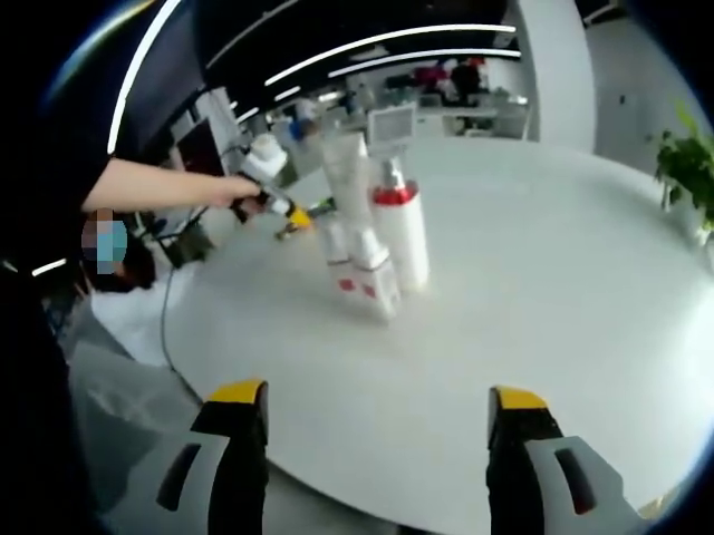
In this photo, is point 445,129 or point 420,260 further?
point 445,129

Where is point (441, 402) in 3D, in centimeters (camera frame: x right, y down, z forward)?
(6.1, 10.9, 18.2)

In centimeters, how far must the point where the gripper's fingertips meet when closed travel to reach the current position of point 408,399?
8.6

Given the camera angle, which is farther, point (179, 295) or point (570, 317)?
point (179, 295)

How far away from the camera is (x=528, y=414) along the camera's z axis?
68 mm

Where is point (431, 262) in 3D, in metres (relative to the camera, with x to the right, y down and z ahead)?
(0.081, -0.023, 0.316)

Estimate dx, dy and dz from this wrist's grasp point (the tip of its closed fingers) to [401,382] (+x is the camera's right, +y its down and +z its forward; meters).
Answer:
(0.016, 0.042, 0.078)

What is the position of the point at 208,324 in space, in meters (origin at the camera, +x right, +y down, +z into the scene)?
(-0.282, 0.079, 0.333)

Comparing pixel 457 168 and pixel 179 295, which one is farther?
pixel 457 168

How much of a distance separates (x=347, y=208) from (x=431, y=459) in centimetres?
25.5

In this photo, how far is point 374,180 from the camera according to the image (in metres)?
0.211

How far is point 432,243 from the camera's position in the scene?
0.346 m

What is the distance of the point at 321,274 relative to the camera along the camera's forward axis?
1.159 feet

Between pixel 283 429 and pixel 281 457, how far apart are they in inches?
1.22

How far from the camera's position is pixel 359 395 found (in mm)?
205

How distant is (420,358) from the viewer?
8.67 inches

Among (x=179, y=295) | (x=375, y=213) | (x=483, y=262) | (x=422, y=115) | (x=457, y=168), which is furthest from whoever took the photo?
(x=422, y=115)

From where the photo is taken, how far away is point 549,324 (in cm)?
20.1

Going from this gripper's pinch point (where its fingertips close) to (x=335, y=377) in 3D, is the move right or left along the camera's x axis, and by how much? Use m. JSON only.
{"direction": "left", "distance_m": 0.048}

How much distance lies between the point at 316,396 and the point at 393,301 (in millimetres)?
127

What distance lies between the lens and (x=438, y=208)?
416 mm

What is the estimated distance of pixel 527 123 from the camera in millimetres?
1278

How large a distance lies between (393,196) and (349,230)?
0.164 feet

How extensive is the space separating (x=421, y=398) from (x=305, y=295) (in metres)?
0.212

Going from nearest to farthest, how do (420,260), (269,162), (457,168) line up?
(420,260), (269,162), (457,168)

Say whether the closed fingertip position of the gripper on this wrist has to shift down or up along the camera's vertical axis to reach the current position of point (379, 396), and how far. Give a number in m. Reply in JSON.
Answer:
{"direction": "down", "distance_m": 0.054}

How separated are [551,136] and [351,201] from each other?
280.9cm
